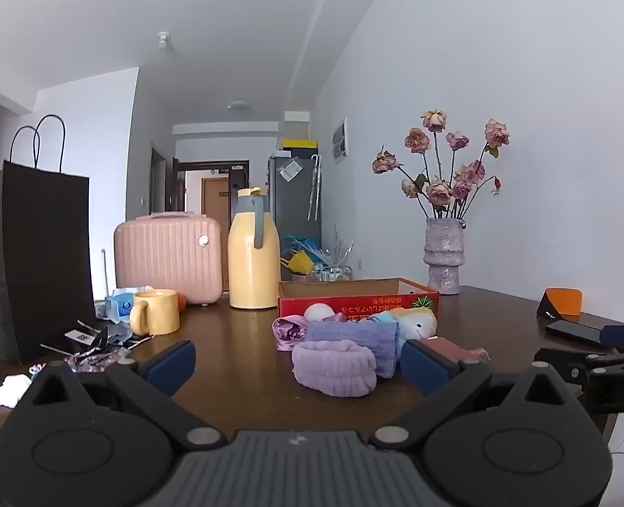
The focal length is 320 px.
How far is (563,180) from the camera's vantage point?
67.5cm

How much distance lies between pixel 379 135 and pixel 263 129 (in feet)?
10.699

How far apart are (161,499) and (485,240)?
120.7 cm

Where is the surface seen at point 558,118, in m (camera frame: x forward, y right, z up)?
(0.649, 0.700, 0.383)

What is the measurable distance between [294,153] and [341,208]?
3.667 feet

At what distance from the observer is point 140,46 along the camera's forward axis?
2.214 meters

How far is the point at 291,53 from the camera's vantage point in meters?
2.728

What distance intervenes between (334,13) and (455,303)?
89.69 inches

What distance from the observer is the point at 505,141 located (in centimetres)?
75.2

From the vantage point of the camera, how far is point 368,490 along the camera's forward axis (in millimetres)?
41

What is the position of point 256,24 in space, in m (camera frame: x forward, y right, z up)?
(2.196, -0.450, 1.942)

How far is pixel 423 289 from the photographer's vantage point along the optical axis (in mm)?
696

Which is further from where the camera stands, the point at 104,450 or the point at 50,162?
the point at 50,162

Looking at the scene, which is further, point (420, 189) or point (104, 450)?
point (420, 189)

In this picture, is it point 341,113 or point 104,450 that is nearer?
point 104,450

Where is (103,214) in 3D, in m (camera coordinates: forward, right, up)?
(2.590, -1.983, 0.386)

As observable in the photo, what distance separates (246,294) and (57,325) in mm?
468

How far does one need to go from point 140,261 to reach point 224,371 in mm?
499

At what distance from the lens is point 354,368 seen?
0.346 m

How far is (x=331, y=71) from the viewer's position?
2.924 metres

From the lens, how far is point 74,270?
1.669ft

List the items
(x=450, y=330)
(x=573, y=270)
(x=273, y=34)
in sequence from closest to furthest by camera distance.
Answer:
1. (x=450, y=330)
2. (x=573, y=270)
3. (x=273, y=34)

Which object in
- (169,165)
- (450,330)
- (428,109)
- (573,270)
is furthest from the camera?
(169,165)
